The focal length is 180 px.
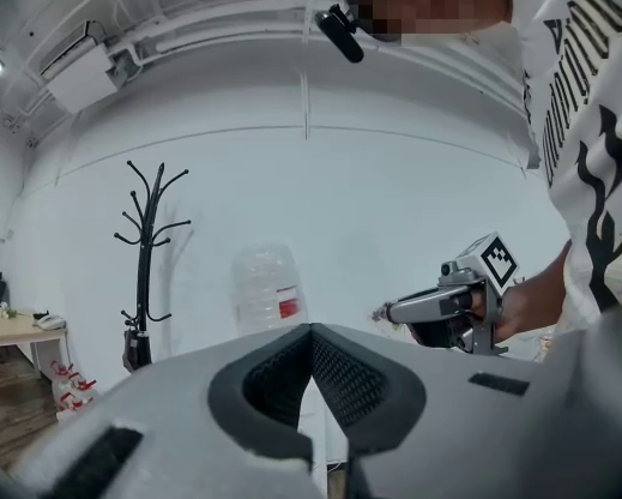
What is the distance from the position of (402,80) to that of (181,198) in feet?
7.049

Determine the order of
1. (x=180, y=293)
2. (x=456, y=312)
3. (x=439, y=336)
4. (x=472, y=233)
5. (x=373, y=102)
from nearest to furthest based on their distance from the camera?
(x=456, y=312) < (x=439, y=336) < (x=180, y=293) < (x=472, y=233) < (x=373, y=102)

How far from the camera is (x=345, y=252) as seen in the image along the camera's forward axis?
3.004ft

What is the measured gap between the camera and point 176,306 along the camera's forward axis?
0.801 m

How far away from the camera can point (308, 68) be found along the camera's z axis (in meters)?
1.151

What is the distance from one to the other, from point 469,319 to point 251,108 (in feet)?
5.005

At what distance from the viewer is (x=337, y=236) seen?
3.038 feet

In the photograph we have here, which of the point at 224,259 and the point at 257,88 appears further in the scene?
the point at 257,88

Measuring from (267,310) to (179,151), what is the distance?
3.835 feet

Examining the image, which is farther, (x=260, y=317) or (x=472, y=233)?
(x=472, y=233)

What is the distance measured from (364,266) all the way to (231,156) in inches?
39.27

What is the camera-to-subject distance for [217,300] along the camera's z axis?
0.827 metres

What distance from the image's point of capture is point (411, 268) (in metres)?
0.932

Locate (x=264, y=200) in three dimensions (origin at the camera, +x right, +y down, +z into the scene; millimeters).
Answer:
(-250, -258, 926)

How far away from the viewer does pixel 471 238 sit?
3.280 ft

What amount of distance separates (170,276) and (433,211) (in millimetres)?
1575

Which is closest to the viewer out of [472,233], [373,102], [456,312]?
[456,312]

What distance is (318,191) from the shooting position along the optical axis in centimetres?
95.9

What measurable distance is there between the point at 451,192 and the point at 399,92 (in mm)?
1033

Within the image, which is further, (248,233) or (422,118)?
(422,118)

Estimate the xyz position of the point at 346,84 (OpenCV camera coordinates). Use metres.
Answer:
(0.308, -1.371, 1.154)

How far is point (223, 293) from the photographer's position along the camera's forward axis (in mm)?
834

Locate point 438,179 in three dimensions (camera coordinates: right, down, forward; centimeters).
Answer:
(88.6, -47.3, 105.2)
